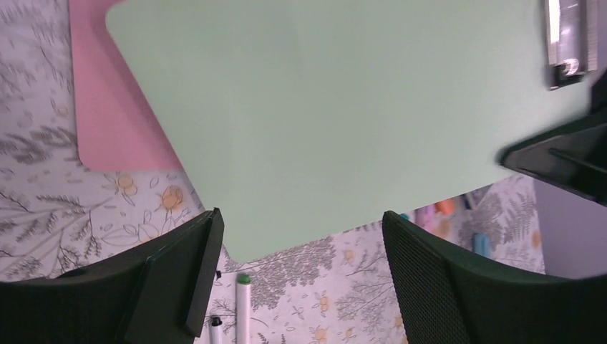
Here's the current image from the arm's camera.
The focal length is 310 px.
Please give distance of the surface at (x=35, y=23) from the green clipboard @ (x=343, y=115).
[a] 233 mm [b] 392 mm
[a]
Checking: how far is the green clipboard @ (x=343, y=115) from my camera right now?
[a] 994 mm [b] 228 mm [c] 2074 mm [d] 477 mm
[b]
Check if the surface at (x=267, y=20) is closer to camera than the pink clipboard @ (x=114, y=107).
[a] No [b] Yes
[b]
